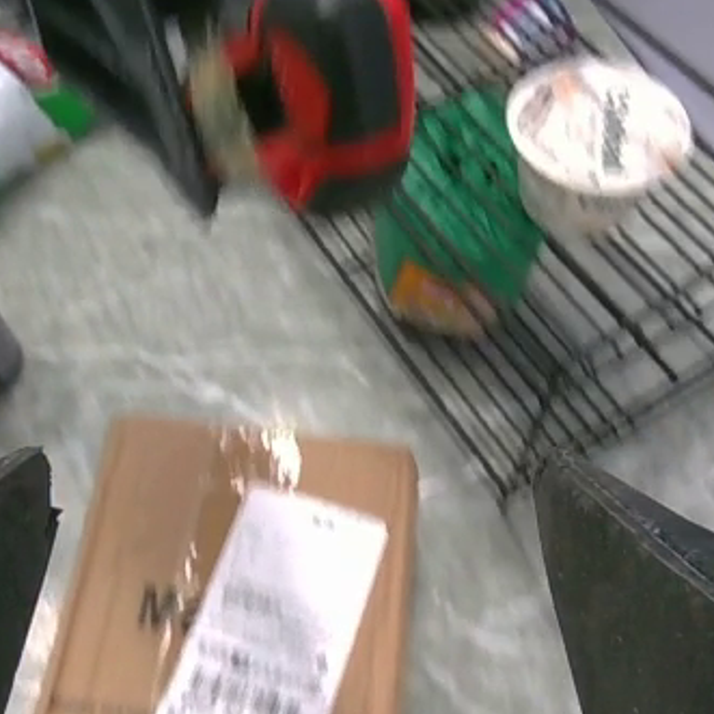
(1) Which way would a fan aimed from the white cup at the green packet seen at (447, 229) push the air, left or right as seen by the camera?
Solution: left
(2) Because of the white cup, which side of the frame is the safe lane, left or right?
Solution: left
